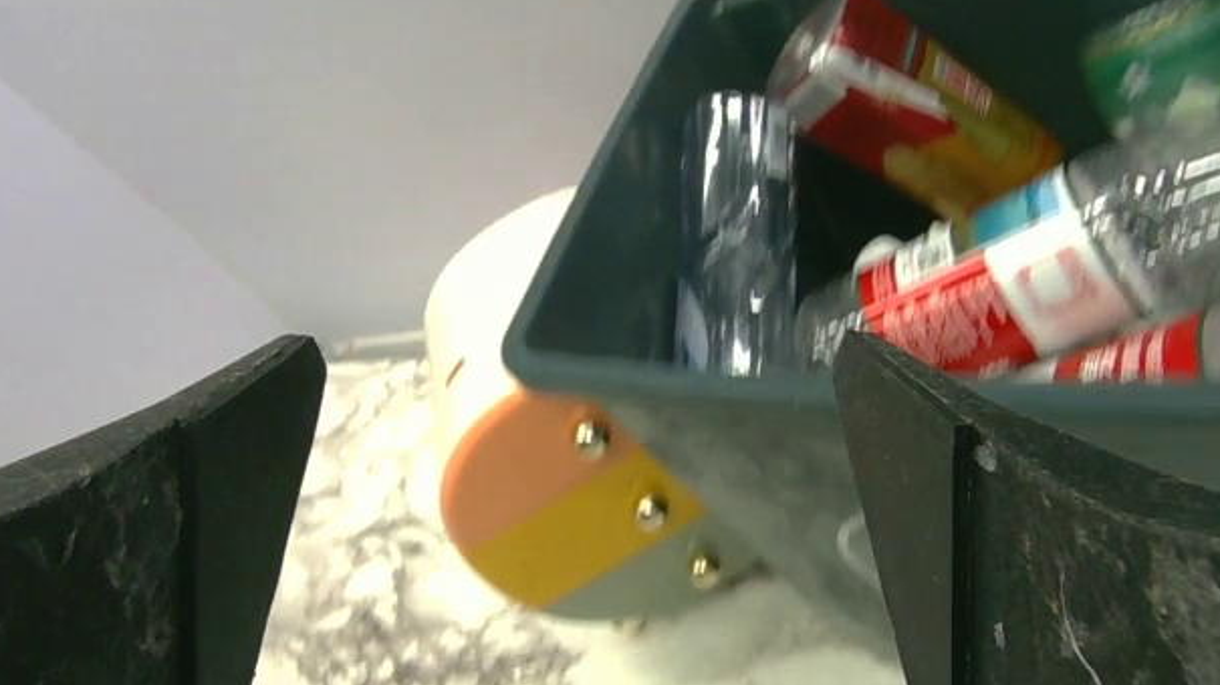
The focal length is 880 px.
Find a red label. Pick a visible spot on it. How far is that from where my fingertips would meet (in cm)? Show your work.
Where the fingertips would meet: at (573, 347), depth ≈ 14.9 cm
Red label: at (1150, 355), depth ≈ 27.7 cm
Ahead = object depth − fingertip depth = 27.7 − 14.9 = 12.8 cm
Right of the fingertips ≈ 17.8 cm
Down from the fingertips ≈ 1.9 cm
Straight-line distance = √(ahead² + right² + down²) = √(12.8² + 17.8² + 1.9²) = 22.0 cm
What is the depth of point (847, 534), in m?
0.358
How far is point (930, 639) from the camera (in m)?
0.108
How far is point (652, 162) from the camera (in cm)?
43.4
